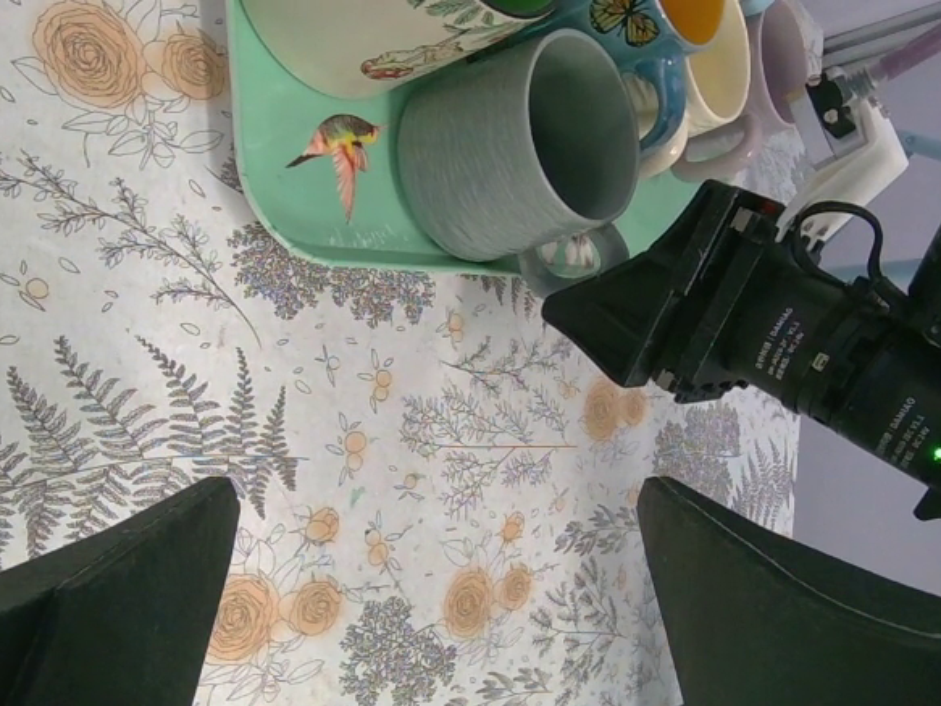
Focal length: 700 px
Input: Pick the grey mug at x=517, y=136 as your reference: is the tray at x=280, y=109 to the left or to the right in the frame?
Output: Left.
Input: which is further from the gripper's fingertips, the handle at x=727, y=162 or the blue mug at x=641, y=36? give the object's name.
Output: The handle.
Input: With the camera as the reference point, is the grey mug at x=517, y=136 farther or closer than the handle?
Output: Closer.
